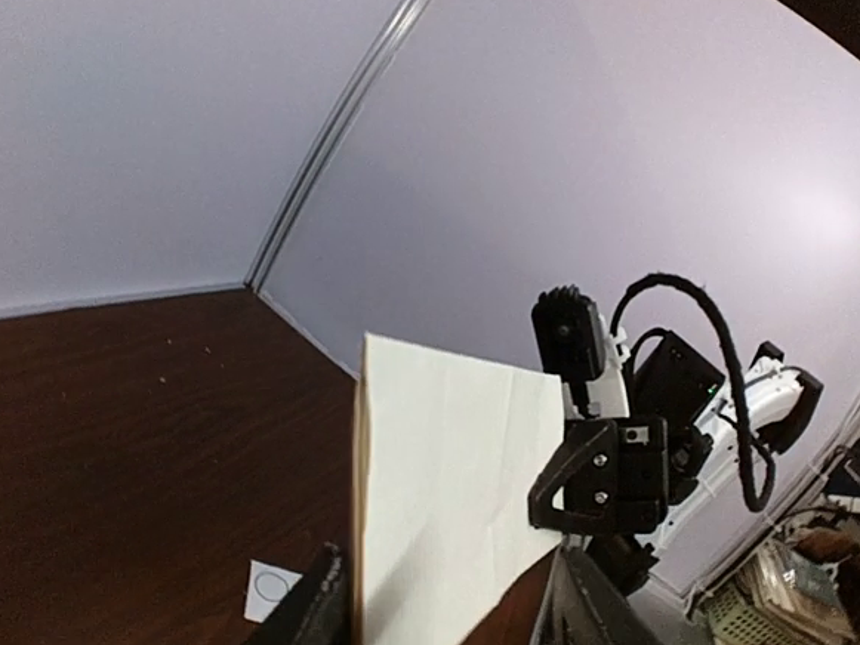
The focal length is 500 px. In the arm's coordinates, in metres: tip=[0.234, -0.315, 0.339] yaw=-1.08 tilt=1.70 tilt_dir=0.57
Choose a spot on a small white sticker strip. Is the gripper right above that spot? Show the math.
Small white sticker strip: pixel (270, 582)
Where the gripper would land: (420, 608)
Error right in the picture ~ -0.006 m
Error up in the picture ~ 0.235 m
Picture right, in the arm's axes = (cos(yaw), sin(yaw)) = (cos(-1.08), sin(-1.08)) = (0.471, -0.882)
Picture up, in the arm's axes = (-sin(yaw), cos(yaw)) = (0.882, 0.471)
Move = error right * picture right + error up * picture up = -0.006 * (0.471, -0.882) + 0.235 * (0.882, 0.471) = (0.204, 0.116) m
Goal = tip + move = (0.234, -0.315) + (0.204, 0.116) = (0.438, -0.199) m
Length of the move = sqrt(0.204**2 + 0.116**2) = 0.235 m
Lined up (within 0.02 m)? 0.235 >= 0.02, so no
